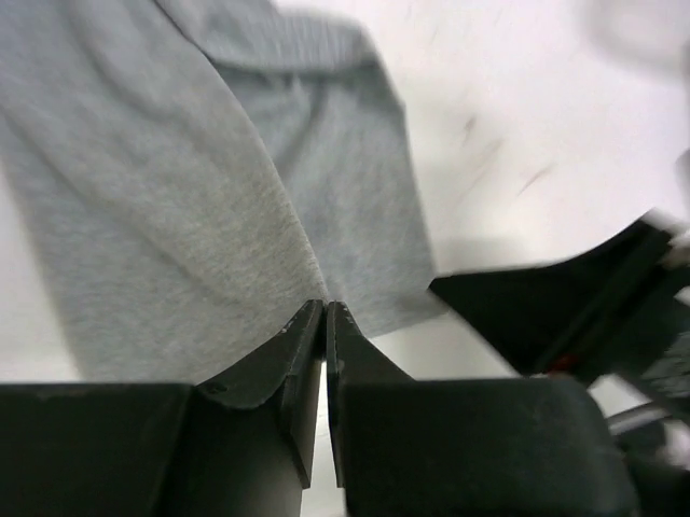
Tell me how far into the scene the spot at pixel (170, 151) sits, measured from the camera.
Around 0.215 m.
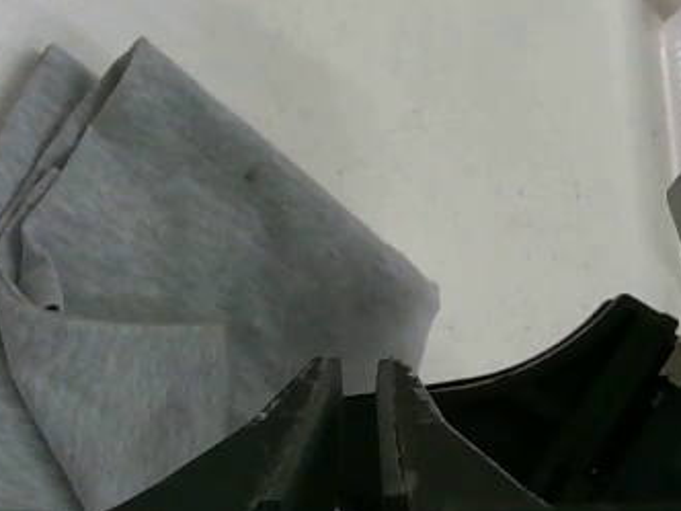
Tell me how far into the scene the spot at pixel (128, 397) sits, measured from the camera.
Around 0.259 m.
